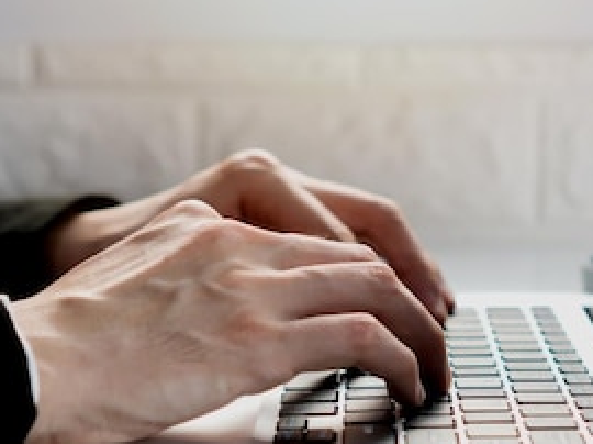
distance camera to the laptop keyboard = 753 mm
